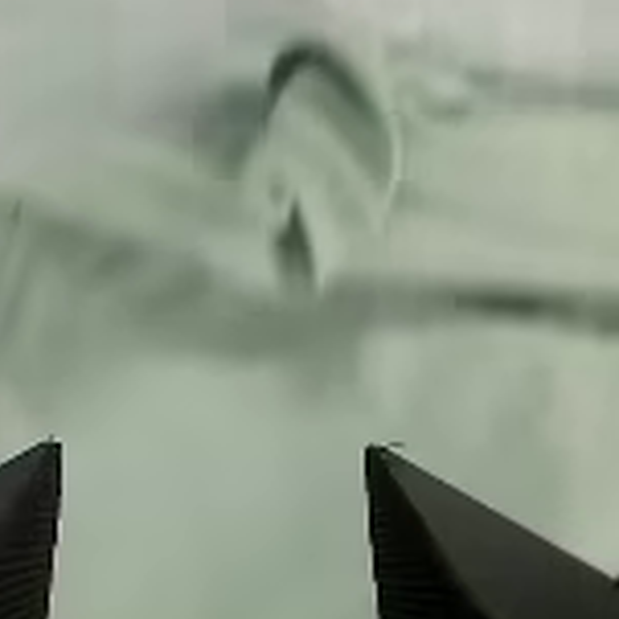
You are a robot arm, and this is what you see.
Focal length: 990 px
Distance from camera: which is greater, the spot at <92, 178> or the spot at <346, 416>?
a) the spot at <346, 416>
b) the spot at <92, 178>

a

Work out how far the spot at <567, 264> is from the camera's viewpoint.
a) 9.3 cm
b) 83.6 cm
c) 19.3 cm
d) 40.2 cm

d

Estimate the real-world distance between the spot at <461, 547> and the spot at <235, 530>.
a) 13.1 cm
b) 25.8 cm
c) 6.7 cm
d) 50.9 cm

b

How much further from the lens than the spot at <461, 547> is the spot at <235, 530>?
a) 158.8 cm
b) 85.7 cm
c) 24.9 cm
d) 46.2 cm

c

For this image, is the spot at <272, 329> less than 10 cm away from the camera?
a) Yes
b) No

b

